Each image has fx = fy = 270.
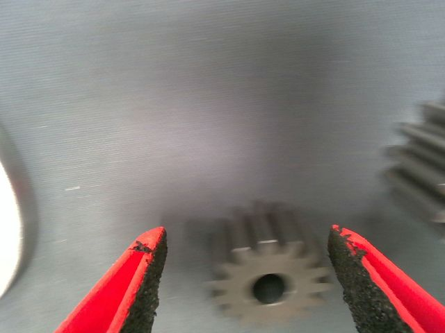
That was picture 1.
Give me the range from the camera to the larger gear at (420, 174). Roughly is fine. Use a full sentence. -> The image puts the larger gear at (420, 174) at a depth of 87 millimeters.
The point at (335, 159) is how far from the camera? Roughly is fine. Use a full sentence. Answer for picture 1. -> The camera is separated from the point at (335, 159) by 100 millimeters.
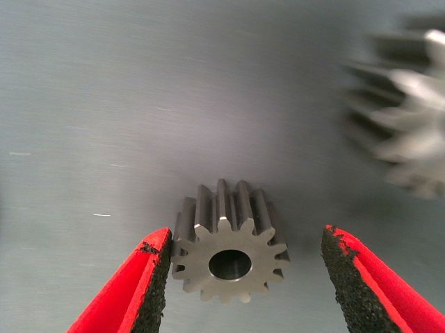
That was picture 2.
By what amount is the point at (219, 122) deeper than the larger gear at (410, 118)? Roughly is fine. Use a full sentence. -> From the viewpoint, the point at (219, 122) is farther than the larger gear at (410, 118) by approximately 30 millimeters.
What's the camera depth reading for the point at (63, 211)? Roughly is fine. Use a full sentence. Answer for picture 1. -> The camera sees the point at (63, 211) at a depth of 101 millimeters.
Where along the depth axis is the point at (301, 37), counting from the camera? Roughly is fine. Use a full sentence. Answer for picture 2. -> Relative to the camera, the point at (301, 37) sits at a depth of 83 millimeters.
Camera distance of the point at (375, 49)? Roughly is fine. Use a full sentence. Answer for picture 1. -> Relative to the camera, the point at (375, 49) sits at a depth of 85 millimeters.
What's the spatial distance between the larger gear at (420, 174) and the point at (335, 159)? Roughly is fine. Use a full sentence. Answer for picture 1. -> Taking depth into account, the larger gear at (420, 174) and the point at (335, 159) are 27 millimeters apart.
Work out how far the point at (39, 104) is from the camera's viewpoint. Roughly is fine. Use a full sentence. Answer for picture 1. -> The camera is separated from the point at (39, 104) by 84 millimeters.
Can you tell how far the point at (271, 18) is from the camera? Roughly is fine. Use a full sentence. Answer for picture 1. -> From the look of it, the point at (271, 18) is 79 millimeters from the camera.
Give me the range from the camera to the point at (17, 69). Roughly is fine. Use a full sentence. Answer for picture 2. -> The distance between the lens and the point at (17, 69) is 84 millimeters.
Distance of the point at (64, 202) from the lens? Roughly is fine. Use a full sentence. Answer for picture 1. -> Along the camera's viewing axis, the point at (64, 202) is 99 millimeters out.
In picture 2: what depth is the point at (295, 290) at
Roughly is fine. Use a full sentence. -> Looking through the camera, the point at (295, 290) is about 138 millimeters away.
